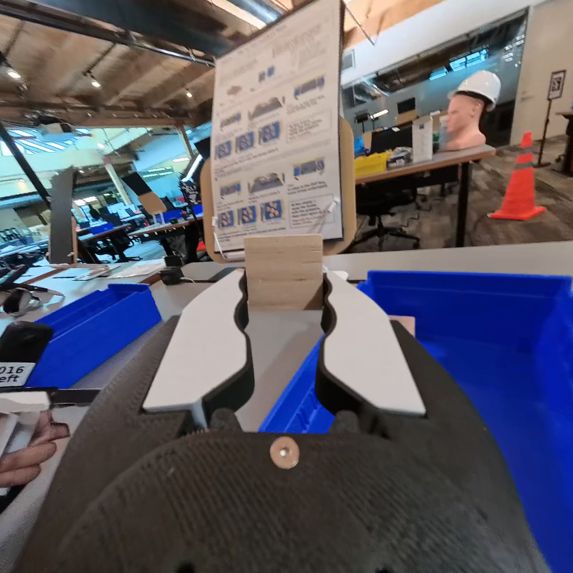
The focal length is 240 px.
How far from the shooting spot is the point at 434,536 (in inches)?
1.59

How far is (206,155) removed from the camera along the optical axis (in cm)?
207.1

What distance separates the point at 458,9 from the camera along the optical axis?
457.8 cm

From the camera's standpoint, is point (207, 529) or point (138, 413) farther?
point (138, 413)

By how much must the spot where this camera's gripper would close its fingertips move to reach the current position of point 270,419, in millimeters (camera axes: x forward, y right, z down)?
(51, -13, 116)

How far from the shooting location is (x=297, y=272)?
0.119m

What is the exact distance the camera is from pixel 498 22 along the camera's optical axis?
4546 mm

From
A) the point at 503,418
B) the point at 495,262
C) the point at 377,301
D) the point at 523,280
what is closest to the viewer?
the point at 503,418

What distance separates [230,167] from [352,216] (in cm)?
27.9

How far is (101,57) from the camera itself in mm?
4276

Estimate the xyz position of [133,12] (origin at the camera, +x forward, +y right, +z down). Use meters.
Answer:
(2.185, -1.387, -2.494)

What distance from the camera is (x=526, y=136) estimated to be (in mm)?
2027

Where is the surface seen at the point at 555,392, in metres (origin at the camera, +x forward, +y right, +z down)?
(0.231, 0.259, 0.102)

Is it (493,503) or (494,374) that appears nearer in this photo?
(493,503)

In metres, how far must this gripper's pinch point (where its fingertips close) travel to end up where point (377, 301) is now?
0.283

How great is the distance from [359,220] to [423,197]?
107.4cm

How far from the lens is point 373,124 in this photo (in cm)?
489.0

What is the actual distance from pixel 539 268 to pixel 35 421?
78.5 cm

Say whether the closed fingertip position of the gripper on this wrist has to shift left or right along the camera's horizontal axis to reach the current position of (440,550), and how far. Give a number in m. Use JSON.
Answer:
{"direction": "right", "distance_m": 0.025}

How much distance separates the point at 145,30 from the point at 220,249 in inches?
125.37

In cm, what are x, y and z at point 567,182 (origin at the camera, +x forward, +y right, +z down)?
(271.6, 317.1, -117.2)

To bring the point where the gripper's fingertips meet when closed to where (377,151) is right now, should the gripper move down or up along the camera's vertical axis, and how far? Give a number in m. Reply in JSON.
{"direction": "up", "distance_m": 1.314}

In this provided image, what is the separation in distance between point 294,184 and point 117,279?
989mm

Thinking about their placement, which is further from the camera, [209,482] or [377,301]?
[377,301]

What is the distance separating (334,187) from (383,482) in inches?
16.17

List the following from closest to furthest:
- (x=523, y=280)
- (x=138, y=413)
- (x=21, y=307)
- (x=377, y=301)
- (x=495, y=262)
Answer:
(x=138, y=413), (x=523, y=280), (x=377, y=301), (x=495, y=262), (x=21, y=307)

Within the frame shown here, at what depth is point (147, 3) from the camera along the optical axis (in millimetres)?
2283
